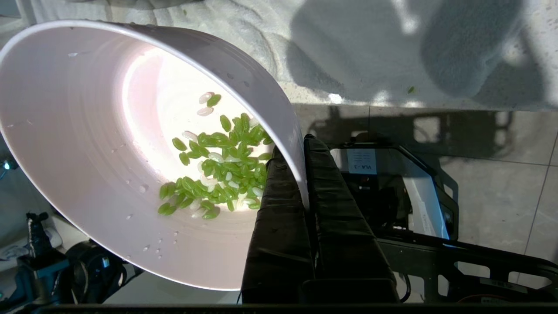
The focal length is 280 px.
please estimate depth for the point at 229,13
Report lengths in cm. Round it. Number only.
39

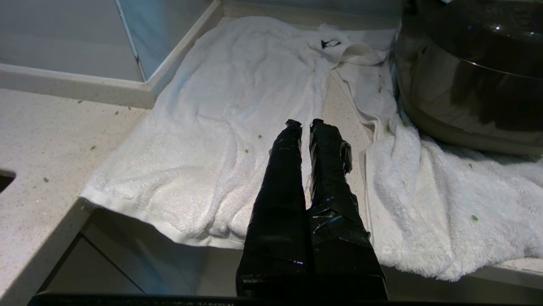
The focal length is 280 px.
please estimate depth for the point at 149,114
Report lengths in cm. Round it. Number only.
44

